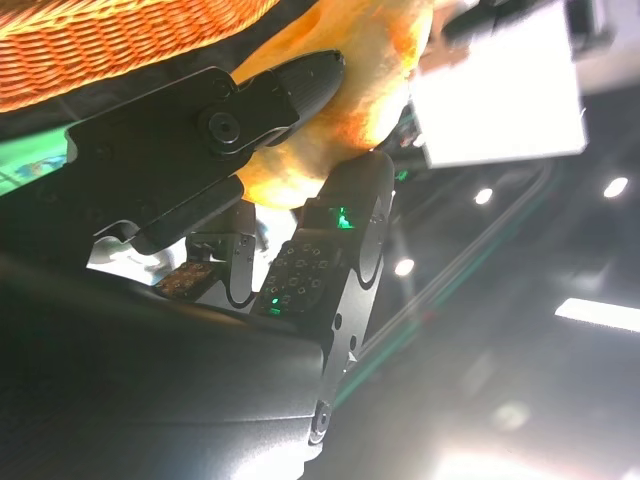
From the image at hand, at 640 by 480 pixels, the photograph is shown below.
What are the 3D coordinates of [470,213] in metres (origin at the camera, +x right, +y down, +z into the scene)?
(1.462, -0.253, 3.880)

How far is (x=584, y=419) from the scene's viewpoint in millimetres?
2156

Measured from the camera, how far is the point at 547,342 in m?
2.572

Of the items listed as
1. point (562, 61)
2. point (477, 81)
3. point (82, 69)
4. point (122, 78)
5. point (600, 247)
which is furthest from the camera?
point (600, 247)

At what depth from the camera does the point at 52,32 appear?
0.338 meters

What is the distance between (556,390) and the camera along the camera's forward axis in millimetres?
2325

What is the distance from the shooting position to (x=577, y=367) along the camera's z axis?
237.3 centimetres

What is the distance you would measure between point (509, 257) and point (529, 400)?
1.285 metres

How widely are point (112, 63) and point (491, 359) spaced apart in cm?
283.0

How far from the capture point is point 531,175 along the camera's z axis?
3.890m

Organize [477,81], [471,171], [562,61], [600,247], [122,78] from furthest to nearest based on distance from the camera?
[471,171] > [600,247] > [477,81] > [562,61] > [122,78]

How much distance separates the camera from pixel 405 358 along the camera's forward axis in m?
2.970

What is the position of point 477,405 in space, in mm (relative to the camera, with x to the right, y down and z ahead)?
(977, 1061, 2459)

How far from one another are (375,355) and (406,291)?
0.710 meters

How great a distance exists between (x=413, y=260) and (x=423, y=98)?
1.694 m

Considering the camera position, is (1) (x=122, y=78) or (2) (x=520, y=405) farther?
(2) (x=520, y=405)

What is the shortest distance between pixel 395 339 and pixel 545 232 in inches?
63.01

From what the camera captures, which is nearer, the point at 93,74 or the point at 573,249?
the point at 93,74

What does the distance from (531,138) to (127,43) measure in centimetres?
217.6

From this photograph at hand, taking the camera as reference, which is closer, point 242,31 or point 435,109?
point 242,31

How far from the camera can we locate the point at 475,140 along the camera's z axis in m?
2.347

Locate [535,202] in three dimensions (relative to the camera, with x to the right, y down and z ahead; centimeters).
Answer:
(194.2, -33.4, 355.2)

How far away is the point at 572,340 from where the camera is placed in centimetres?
250.9
